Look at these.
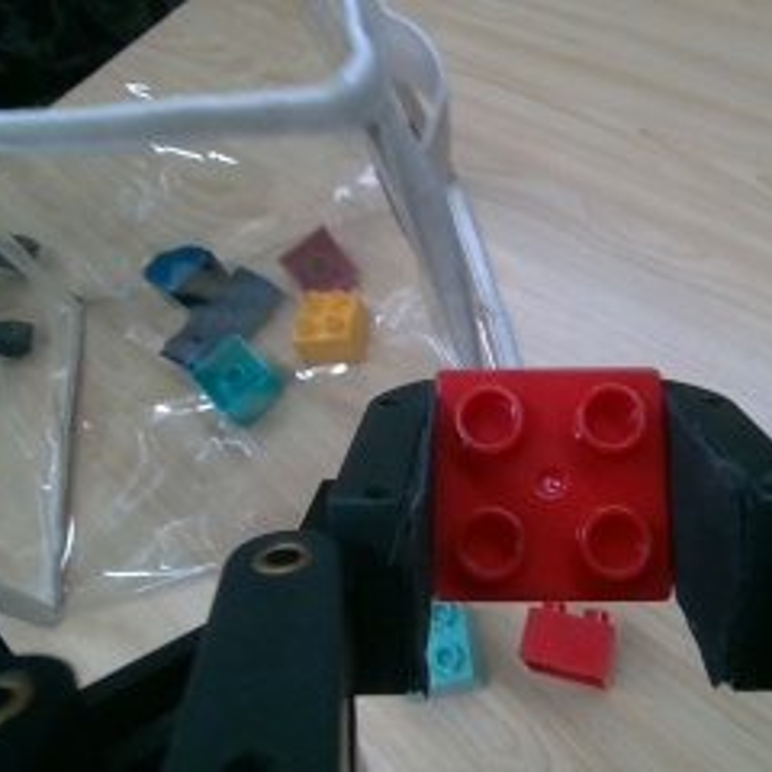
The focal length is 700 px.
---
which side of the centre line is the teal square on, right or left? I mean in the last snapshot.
Left

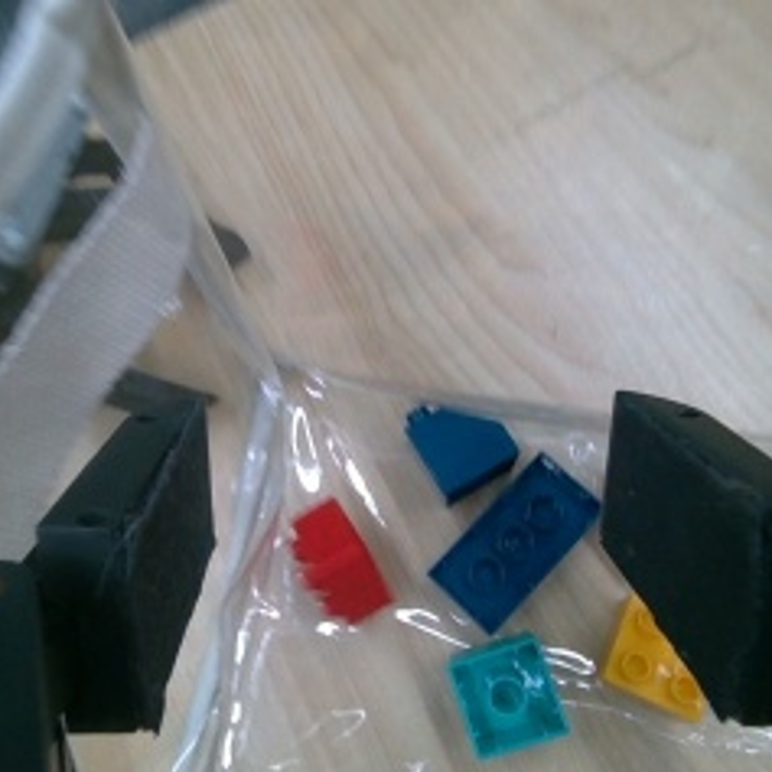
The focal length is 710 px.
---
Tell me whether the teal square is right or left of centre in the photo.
Right

